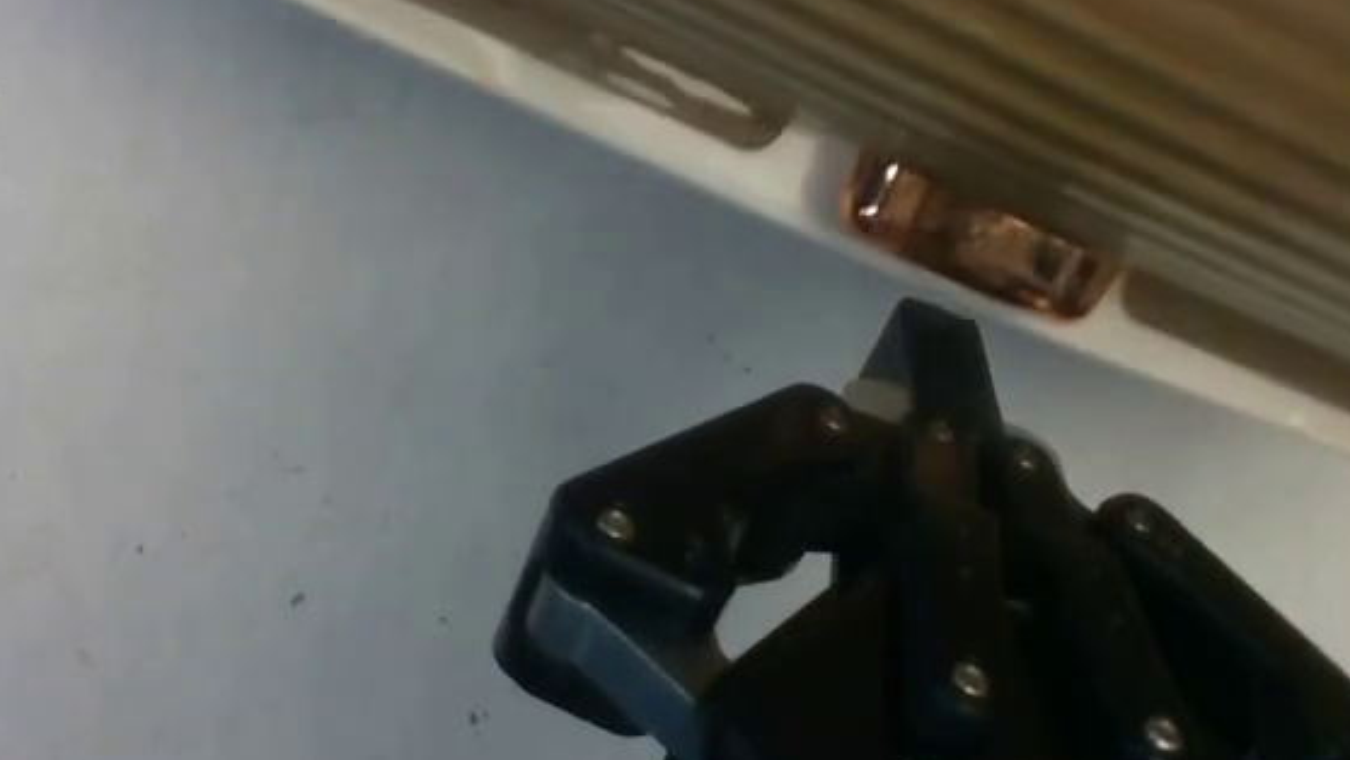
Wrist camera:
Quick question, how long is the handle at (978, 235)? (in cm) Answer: Approximately 4.7 centimeters.
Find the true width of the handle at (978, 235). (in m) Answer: Roughly 0.012 meters.
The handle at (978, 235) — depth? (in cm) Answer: 23.5 centimeters, roughly.
